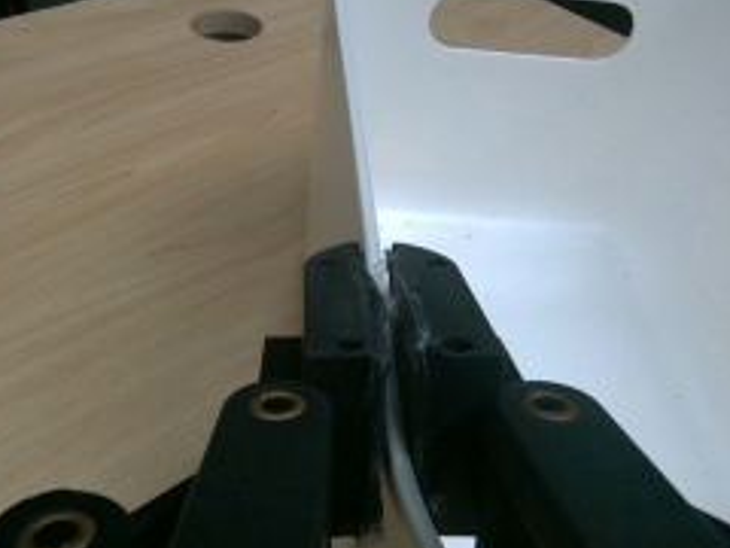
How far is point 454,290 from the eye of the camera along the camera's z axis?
95mm

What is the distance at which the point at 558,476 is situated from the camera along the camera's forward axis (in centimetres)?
6.4

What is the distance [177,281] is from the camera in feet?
0.929

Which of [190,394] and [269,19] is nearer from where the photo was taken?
[190,394]

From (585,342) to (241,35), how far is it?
12.58 inches

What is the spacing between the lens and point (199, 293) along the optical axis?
28.0 centimetres

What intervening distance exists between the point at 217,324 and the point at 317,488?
0.216 meters

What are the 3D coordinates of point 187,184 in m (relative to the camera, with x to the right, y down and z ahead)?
(-0.091, -0.046, 0.330)

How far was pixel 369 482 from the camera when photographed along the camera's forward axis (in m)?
0.081

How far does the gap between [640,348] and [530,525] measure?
237mm

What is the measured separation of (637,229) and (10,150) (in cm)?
31.1

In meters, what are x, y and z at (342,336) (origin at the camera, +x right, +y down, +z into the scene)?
(-0.003, 0.008, 0.083)

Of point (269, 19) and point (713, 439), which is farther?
point (269, 19)

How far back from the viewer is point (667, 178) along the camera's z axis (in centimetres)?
29.5

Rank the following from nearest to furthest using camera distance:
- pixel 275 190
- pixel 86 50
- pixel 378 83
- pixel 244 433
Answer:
pixel 244 433 < pixel 378 83 < pixel 275 190 < pixel 86 50

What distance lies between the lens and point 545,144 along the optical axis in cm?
29.9

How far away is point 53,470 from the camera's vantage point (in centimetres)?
21.6
